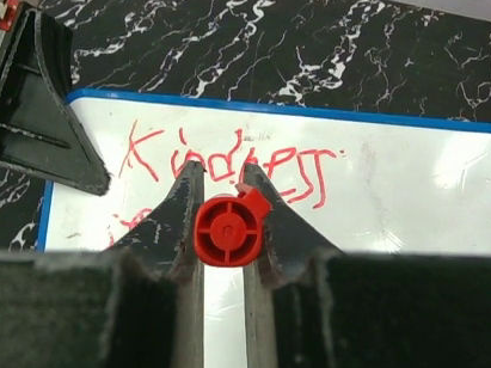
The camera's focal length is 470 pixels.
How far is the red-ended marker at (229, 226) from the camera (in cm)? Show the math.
Actual size ≈ 1.3 cm
Edges: (195, 218), (262, 234)
Size in the image = √((262 − 195)² + (234 − 218)²) = 69 px
Depth = focal length × actual size / size in the image = 470 × 1.3 / 69 = 8.9 cm
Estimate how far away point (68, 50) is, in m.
0.332
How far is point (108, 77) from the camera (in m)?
0.570
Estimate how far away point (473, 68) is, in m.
0.535
